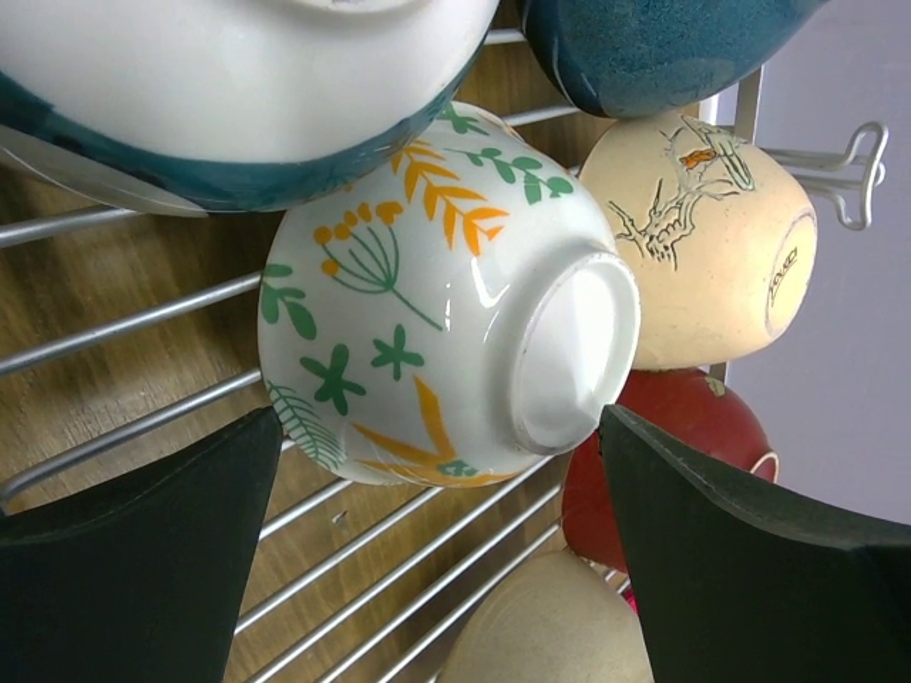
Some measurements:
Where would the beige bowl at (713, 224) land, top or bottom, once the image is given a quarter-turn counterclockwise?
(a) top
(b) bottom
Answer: a
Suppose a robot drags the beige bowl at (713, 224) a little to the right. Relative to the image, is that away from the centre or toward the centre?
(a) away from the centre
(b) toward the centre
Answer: a
